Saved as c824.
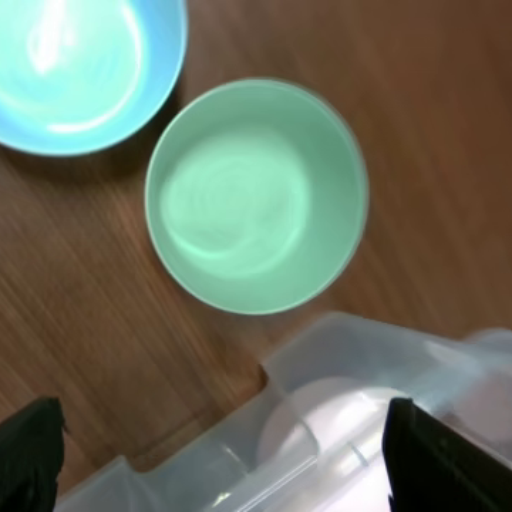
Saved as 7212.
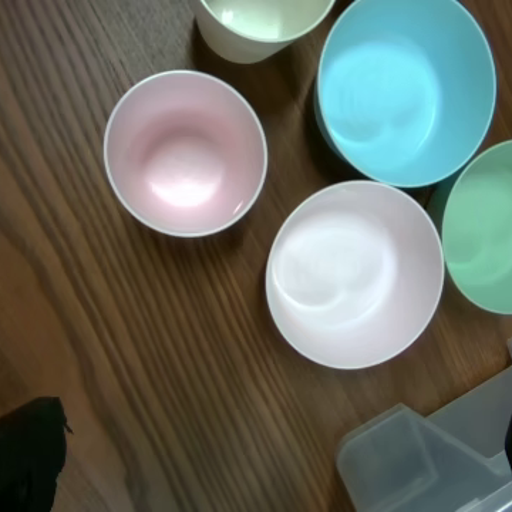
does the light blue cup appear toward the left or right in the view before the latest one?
left
